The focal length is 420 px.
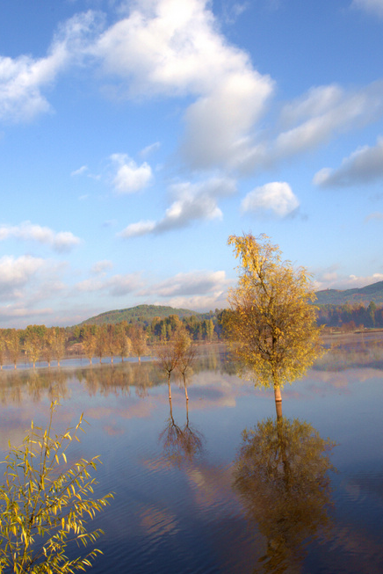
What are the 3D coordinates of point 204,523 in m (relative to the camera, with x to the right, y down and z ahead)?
(0.52, 9.62, 16.78)

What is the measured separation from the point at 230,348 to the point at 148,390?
3116 centimetres

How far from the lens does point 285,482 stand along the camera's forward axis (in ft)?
65.2

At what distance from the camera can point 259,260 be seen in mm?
32569

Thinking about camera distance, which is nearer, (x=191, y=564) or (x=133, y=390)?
(x=191, y=564)

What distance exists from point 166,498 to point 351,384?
33.8m

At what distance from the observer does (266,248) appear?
3291 centimetres

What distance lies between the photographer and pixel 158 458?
88.2ft

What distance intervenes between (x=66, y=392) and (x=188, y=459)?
47815 mm

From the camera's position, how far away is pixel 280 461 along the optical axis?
896 inches

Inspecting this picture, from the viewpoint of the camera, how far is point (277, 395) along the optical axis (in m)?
31.8

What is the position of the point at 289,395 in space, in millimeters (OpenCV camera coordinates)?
(10586, 11976, 44821)

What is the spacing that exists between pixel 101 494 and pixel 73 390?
51736 millimetres

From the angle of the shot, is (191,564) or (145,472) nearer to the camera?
(191,564)

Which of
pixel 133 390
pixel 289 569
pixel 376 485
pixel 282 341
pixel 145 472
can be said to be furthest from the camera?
pixel 133 390

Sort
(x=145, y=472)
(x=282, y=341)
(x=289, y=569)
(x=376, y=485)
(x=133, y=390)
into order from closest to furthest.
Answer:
(x=289, y=569) < (x=376, y=485) < (x=145, y=472) < (x=282, y=341) < (x=133, y=390)

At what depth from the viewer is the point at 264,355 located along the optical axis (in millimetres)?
32472

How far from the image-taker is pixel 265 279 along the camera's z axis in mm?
32738

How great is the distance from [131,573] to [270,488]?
7.91 meters

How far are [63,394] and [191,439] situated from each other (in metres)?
41.3

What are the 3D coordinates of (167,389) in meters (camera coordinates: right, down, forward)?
(-3.51, 15.36, 61.12)

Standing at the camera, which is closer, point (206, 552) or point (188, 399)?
point (206, 552)

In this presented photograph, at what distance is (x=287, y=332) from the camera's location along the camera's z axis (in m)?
31.9
